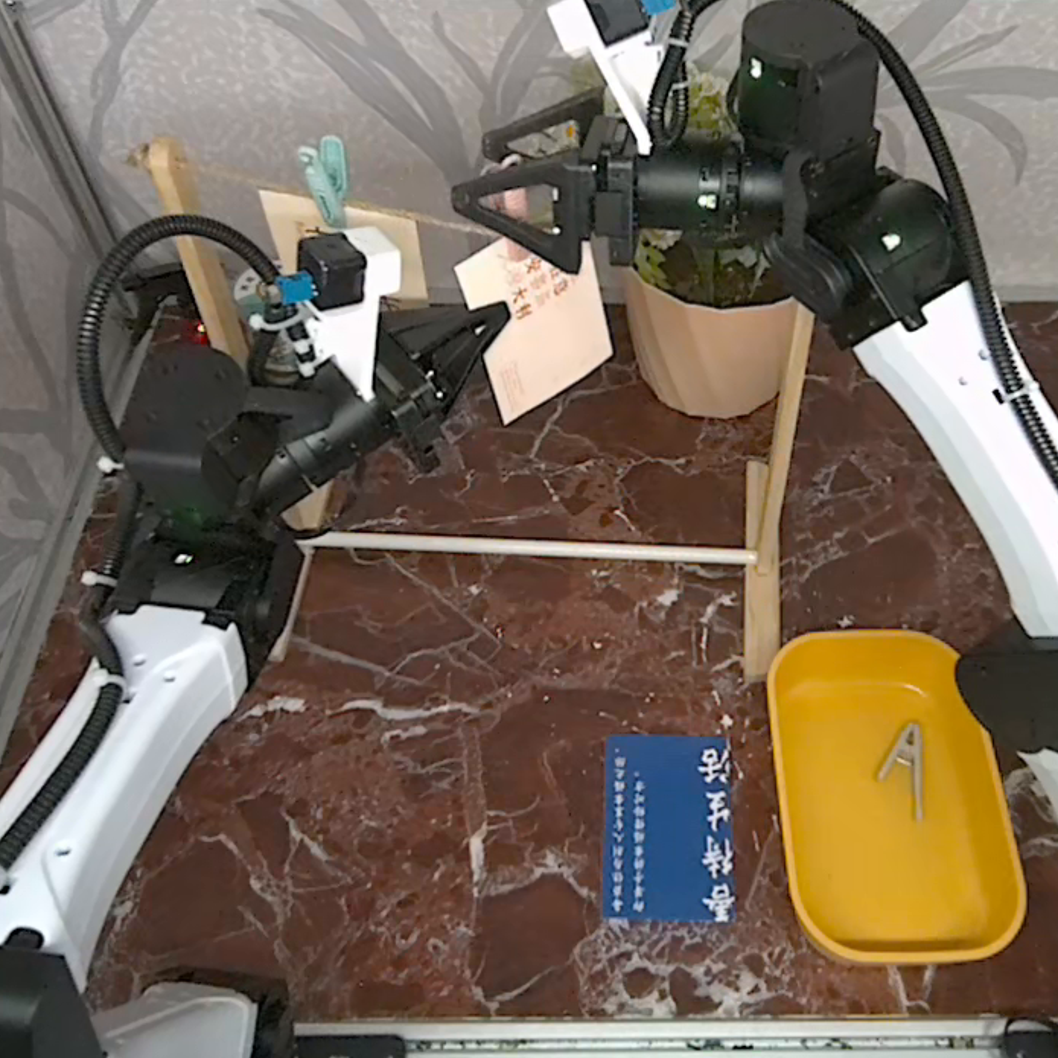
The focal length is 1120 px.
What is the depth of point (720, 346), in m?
1.017
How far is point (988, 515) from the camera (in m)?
0.578
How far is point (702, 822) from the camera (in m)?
0.871
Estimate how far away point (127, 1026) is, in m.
0.548
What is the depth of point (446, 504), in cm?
106.5
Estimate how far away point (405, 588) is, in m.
1.006
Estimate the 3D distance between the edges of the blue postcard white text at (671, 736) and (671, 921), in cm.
14.0
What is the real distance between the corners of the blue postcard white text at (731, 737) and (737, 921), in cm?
13.6
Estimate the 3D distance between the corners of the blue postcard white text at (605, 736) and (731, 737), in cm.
10.2
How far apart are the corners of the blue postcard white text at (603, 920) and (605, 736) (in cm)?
13.6
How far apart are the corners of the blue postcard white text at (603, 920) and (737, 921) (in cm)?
9.9
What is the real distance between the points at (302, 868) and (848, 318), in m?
0.599
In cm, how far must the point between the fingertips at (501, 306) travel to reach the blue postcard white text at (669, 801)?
43.4
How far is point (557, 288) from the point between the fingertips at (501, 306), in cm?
4.2
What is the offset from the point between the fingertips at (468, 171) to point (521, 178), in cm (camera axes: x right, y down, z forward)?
3.5, 1.4, -5.2
